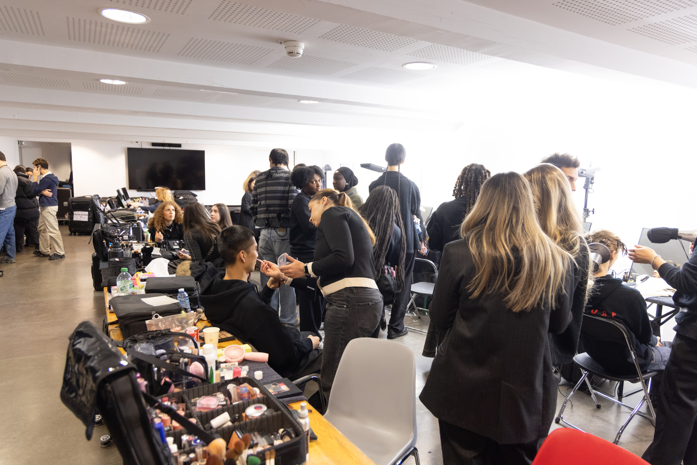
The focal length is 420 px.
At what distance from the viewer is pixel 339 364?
201 centimetres

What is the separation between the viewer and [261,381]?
5.47 ft

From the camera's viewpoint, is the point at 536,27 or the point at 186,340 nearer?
the point at 186,340

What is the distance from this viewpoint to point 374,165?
14.5 feet

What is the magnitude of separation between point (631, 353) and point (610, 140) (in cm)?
342

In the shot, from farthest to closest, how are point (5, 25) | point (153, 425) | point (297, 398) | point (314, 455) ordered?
point (5, 25)
point (297, 398)
point (314, 455)
point (153, 425)

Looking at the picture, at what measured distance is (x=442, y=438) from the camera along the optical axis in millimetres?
1628

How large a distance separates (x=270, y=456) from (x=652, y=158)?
5.11 m

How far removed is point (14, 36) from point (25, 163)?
15683 mm

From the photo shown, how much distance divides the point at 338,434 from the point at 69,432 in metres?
2.14

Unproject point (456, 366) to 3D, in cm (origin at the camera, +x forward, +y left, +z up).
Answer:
(152, -40, -49)

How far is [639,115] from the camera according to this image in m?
4.64

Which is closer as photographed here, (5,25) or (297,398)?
(297,398)

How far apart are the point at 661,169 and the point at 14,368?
641 cm

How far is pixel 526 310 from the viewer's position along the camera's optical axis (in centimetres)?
143

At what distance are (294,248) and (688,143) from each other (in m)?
4.08

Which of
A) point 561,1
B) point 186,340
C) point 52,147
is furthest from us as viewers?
point 52,147

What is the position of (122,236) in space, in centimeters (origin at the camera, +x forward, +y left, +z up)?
(460, 251, -5)

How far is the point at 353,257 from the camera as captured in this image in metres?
2.25

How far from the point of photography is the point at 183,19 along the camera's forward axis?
2.73 meters

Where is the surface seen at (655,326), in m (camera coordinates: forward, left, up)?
(3.23, -2.39, -0.73)

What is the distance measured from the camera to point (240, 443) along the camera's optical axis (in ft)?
3.57

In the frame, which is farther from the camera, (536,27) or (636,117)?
(636,117)
